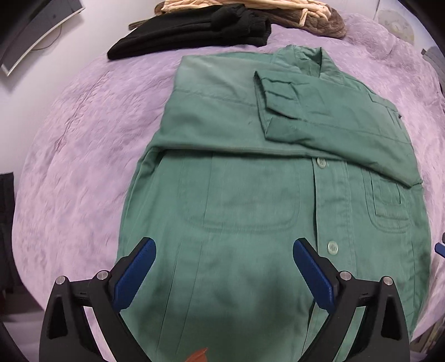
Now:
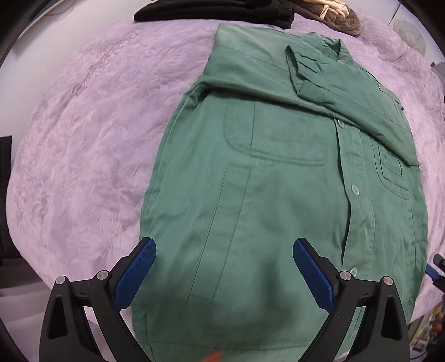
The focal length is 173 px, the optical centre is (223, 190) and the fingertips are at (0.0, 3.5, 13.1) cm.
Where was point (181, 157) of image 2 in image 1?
[138, 234]
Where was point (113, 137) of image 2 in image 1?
[87, 205]
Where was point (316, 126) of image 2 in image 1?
[286, 176]
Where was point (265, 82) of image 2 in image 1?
[225, 129]
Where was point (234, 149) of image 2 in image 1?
[187, 223]
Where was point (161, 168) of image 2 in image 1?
[123, 244]
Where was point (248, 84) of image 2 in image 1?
[203, 138]
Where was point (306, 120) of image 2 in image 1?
[273, 171]
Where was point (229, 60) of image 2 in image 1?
[183, 109]
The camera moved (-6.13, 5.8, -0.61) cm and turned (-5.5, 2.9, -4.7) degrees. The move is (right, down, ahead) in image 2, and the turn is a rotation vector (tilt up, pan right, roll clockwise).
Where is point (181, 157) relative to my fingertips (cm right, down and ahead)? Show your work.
Match in image 1: (138, 234)
Lens distortion: too large to triangulate
Depth by eye ≈ 17.2 cm
Right of the camera = (x - centre x) · depth / focal length = (181 - 223) · 17.2 / 173 = -4.2 cm
Down from the camera = (y - centre y) · depth / focal length = (157 - 190) · 17.2 / 173 = -3.3 cm
Offset = (right, down, depth) - fingertips = (-4.2, -3.3, 17.2) - (0.0, 3.5, 13.1) = (-4.2, -6.8, 4.1) cm
Is that point where the fingertips would close? no
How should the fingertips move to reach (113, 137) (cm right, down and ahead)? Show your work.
Match in image 1: (87, 205)
Lens distortion: too large to triangulate
Depth by eye ≈ 18.9 cm
Right of the camera ≈ -14.6 cm
Down from the camera ≈ -7.0 cm
Offset = (right, down, depth) - fingertips = (-14.6, -7.0, 18.9) - (0.0, 3.5, 13.1) = (-14.6, -10.5, 5.8) cm
Is that point where the fingertips would close? no
